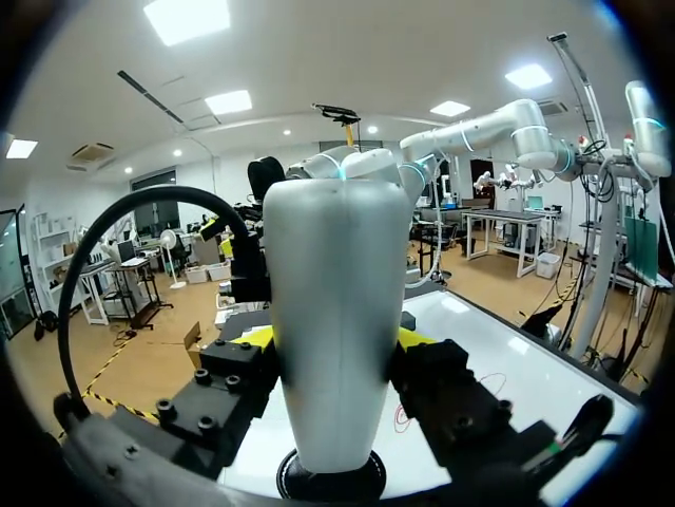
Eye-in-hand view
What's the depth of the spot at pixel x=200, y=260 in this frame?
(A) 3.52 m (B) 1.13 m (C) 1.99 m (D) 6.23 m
A
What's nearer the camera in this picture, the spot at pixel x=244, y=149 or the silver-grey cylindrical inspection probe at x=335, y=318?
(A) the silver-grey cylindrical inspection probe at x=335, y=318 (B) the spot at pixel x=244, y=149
A
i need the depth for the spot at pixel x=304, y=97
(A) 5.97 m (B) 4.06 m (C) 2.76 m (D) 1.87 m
C
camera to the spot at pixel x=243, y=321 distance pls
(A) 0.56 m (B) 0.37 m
A
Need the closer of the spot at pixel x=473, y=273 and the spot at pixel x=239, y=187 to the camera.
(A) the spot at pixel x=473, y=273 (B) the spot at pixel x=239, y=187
A
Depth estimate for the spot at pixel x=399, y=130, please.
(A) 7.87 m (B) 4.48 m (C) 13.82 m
B
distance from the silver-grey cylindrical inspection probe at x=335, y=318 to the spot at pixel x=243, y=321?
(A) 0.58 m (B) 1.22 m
A
